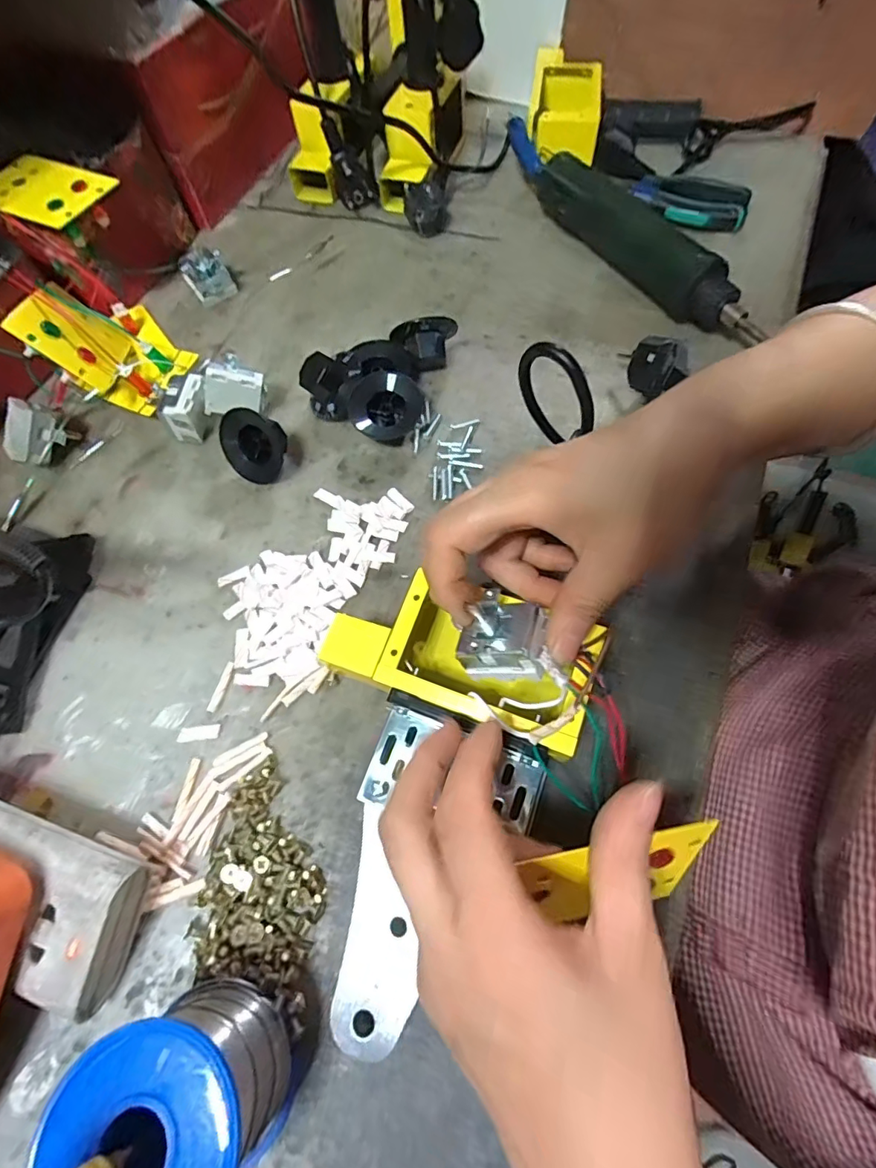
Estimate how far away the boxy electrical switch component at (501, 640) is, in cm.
23.2
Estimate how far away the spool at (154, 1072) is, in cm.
18.8
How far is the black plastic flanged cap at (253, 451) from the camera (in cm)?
34.5
